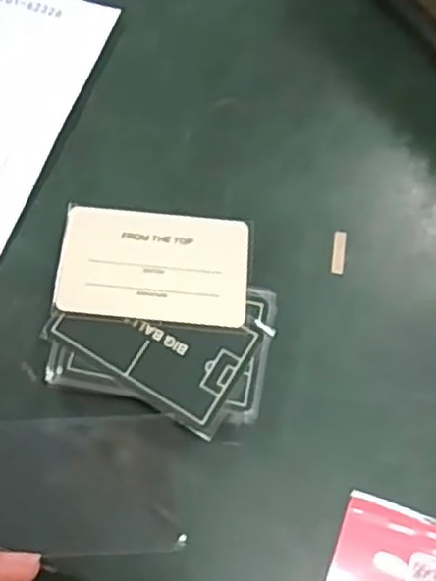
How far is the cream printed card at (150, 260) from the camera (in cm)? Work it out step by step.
Edges: (58, 261), (247, 278)
Physical span: about 8.7 cm
Span in the image = sqrt((247 - 58)^2 + (278 - 261)^2) = 190 px
Focal length: about 730 px
Distance = focal length * physical span / span in the image = 730 * 8.7 / 190 = 33.4 cm
